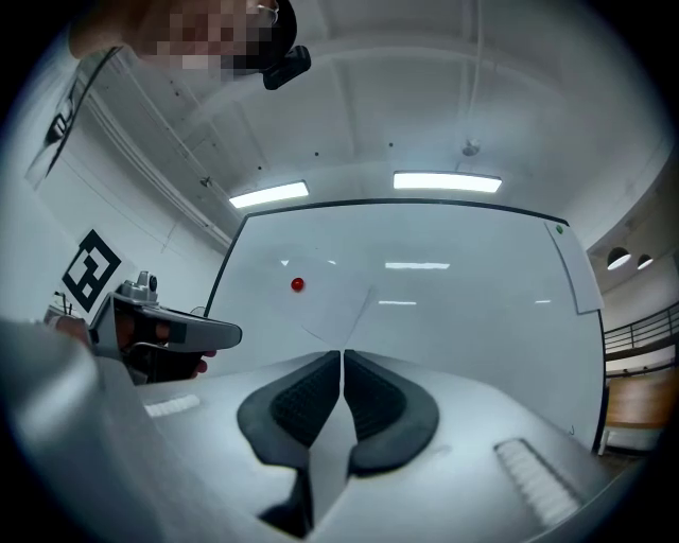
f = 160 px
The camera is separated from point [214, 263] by nine feet.
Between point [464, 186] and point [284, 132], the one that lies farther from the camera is point [284, 132].
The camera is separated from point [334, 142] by six feet.
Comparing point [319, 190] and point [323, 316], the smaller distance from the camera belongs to point [323, 316].
